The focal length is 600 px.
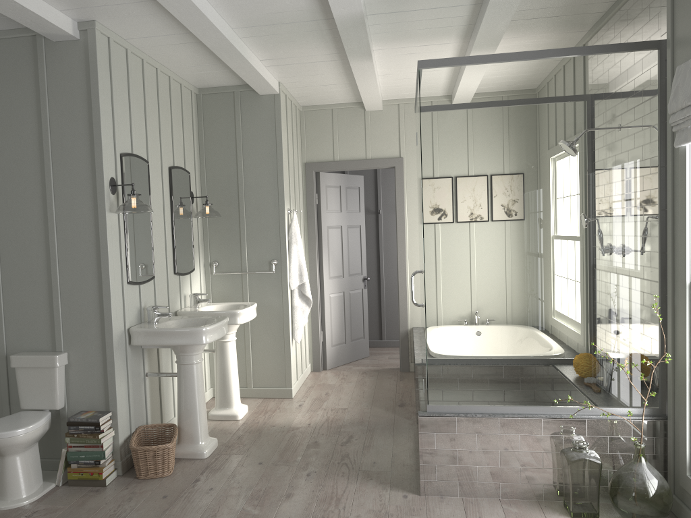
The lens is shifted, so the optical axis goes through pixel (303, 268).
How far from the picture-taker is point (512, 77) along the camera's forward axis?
3.10m

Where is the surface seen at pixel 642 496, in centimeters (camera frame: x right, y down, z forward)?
(158, 107, 278)

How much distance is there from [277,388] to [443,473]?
2319mm

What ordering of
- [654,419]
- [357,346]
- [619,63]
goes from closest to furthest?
[619,63]
[654,419]
[357,346]

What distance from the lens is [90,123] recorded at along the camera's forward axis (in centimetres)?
361

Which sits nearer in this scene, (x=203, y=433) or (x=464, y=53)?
(x=203, y=433)

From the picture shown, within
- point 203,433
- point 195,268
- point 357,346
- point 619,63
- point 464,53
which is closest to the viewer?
point 619,63

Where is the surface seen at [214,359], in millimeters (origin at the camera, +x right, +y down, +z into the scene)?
(-816, 827, 5428)

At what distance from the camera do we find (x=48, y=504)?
11.0 feet

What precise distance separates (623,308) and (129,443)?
119 inches

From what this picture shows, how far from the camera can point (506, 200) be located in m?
3.15

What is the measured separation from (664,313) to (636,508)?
967mm

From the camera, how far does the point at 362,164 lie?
6086 mm

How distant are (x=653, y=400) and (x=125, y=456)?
3.07 meters

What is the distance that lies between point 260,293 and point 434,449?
247cm

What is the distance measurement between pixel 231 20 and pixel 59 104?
1.17m

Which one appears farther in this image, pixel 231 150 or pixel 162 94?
pixel 231 150

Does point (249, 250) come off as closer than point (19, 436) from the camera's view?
No

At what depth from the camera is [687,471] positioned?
2.82 metres

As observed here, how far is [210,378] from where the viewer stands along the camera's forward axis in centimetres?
544

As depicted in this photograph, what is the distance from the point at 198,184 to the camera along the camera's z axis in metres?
5.29

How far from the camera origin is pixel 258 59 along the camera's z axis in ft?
14.6

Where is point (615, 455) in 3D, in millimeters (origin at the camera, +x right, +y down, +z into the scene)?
(1614, 972, 3094)
